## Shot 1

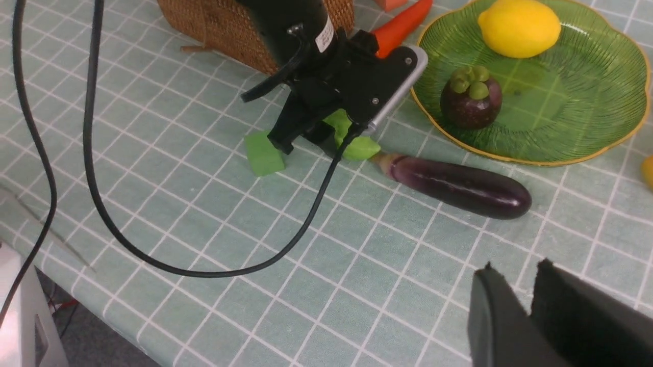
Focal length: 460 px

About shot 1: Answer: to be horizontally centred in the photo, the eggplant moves left.
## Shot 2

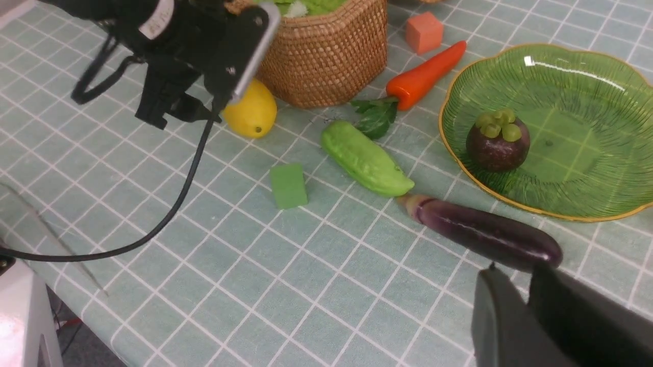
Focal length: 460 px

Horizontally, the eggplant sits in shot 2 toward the right.
